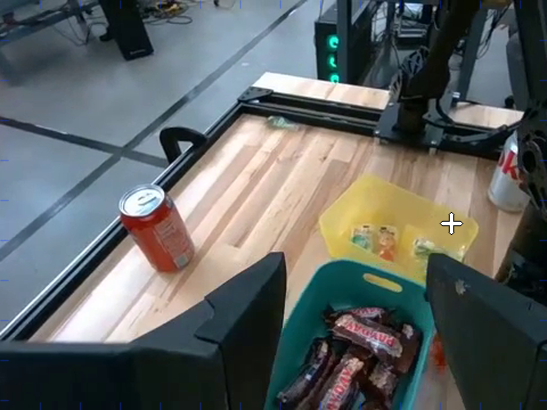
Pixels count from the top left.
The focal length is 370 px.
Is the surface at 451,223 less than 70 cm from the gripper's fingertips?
yes

